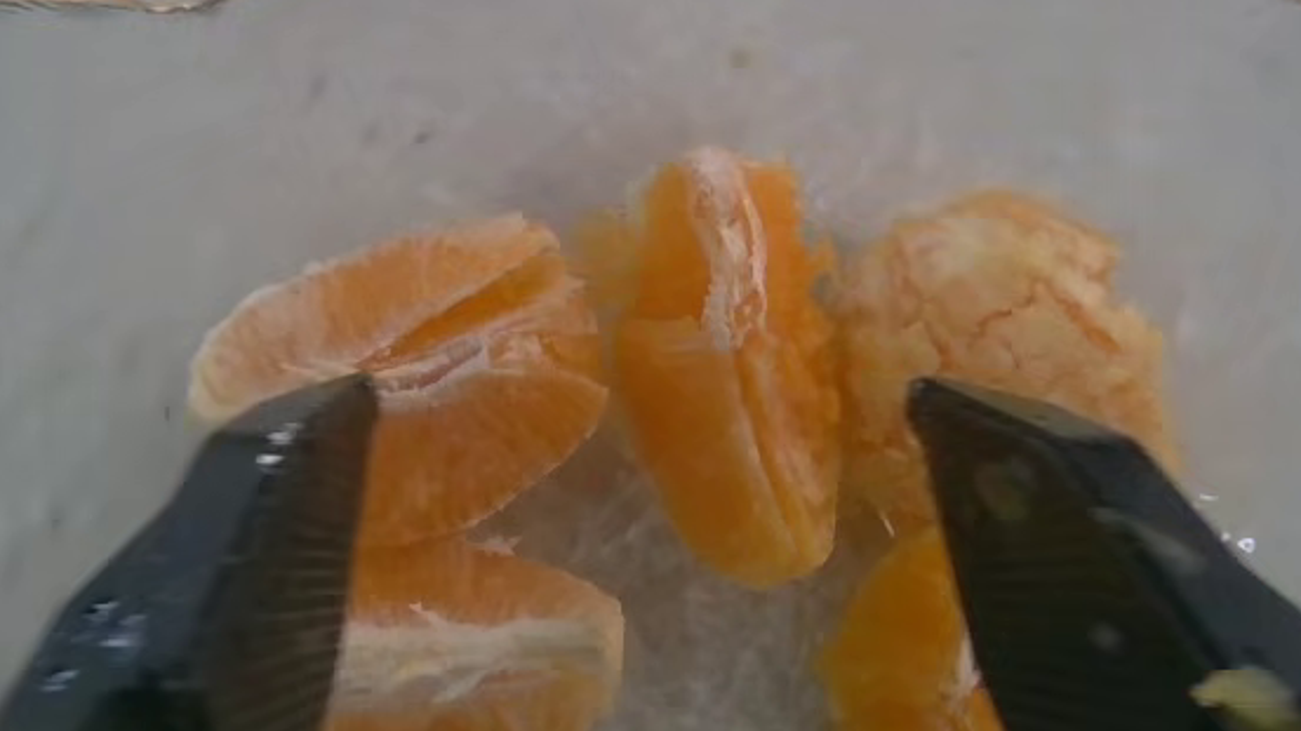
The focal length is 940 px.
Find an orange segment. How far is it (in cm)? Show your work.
Pixel: (469, 320)
Edge pixels: (358, 254), (446, 532)
Size in pixels = √((446 - 358)² + (532 - 254)²) = 292 px
Actual size ≈ 3.7 cm
Depth = focal length × actual size / size in pixels = 940 × 3.7 / 292 = 11.9 cm
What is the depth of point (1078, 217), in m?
0.151
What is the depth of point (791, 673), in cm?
12.4
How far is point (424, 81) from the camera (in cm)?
14.9
